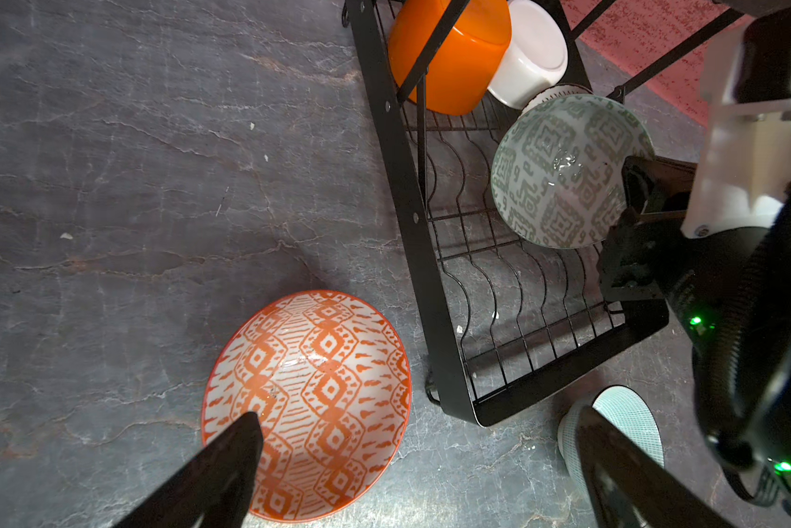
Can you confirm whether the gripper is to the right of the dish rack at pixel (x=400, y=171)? yes
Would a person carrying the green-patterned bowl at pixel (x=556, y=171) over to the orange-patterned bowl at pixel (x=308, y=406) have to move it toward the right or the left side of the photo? left
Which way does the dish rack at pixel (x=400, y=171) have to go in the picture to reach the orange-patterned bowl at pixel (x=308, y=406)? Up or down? down
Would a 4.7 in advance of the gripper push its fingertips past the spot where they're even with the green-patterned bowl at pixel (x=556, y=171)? no
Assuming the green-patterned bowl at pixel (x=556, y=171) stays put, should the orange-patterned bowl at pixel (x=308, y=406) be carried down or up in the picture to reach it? up
